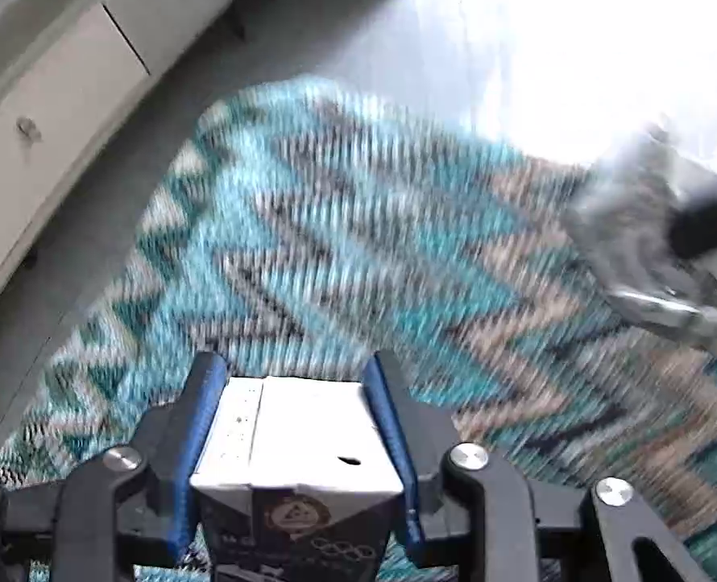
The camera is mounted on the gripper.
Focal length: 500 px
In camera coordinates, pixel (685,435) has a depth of 0.183 m.
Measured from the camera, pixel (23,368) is 0.821 m away.
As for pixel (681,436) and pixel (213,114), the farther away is pixel (213,114).
